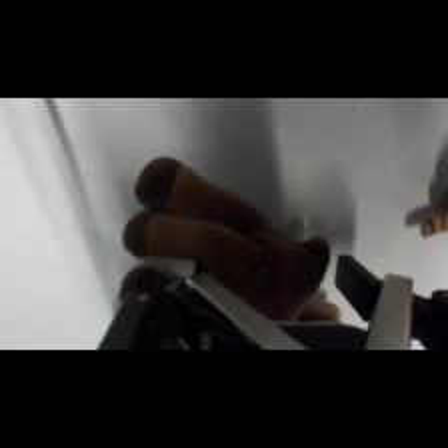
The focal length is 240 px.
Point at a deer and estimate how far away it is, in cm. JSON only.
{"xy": [225, 241], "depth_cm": 12.0}
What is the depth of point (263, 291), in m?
0.121
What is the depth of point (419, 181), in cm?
16.2
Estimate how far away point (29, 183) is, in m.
0.153
